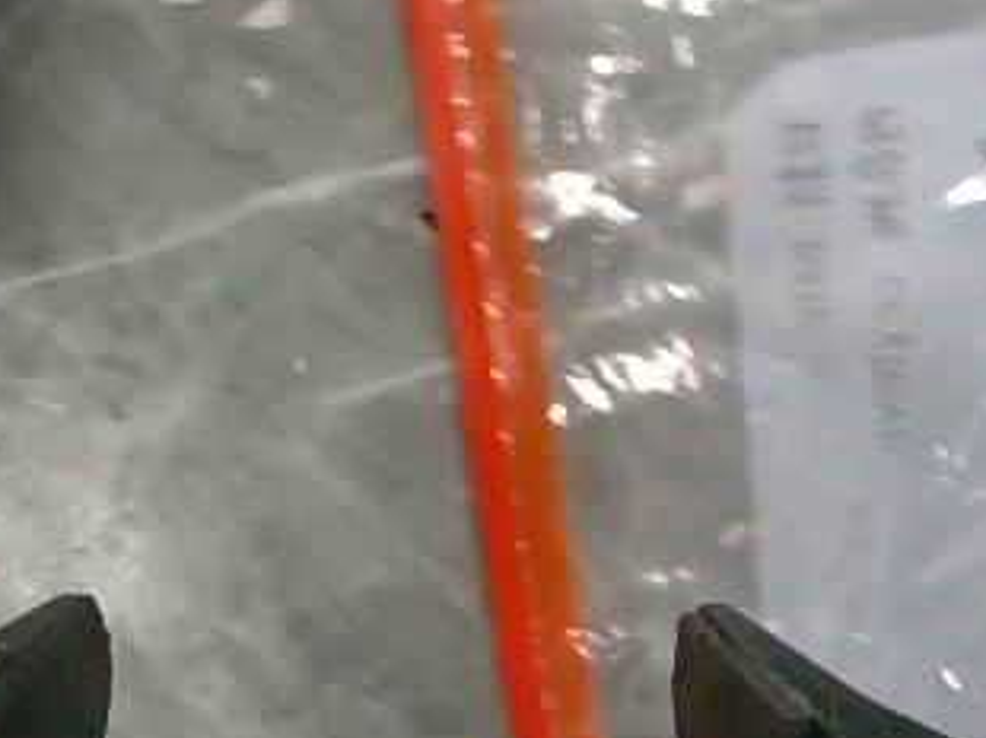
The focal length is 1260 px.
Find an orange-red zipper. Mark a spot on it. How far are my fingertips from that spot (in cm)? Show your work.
Where the fingertips would meet: pixel (411, 613), depth ≈ 14.9 cm
Orange-red zipper: pixel (494, 418), depth ≈ 18.2 cm
Forward = object depth - fingertip depth = 18.2 - 14.9 = 3.3 cm
Right of the fingertips ≈ 1.1 cm
Down from the fingertips ≈ -2.5 cm
Total distance = √(forward² + right² + down²) = √(3.3² + 1.1² + (-2.5)²) = 4.3 cm
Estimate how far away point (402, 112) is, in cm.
17.9
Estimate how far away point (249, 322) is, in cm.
18.4
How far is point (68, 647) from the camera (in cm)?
13.5
